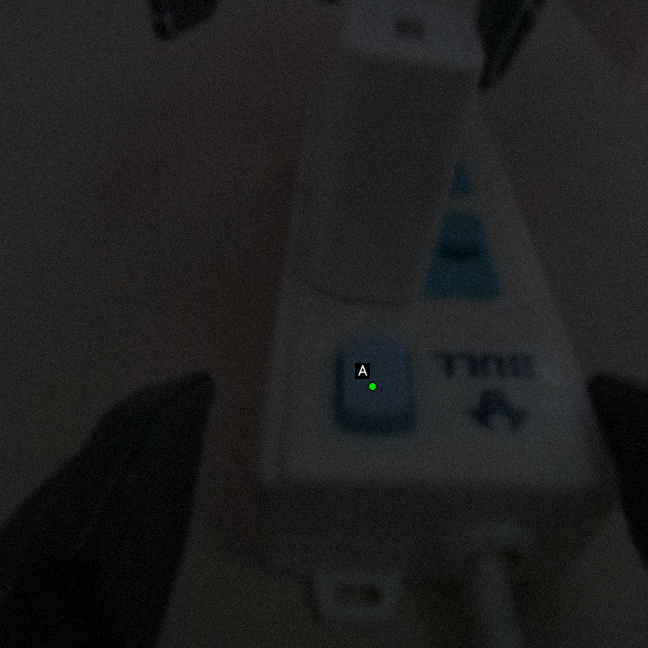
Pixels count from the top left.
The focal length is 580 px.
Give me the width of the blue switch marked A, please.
Roughly 1.2 cm
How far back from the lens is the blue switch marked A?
Roughly 9.6 cm
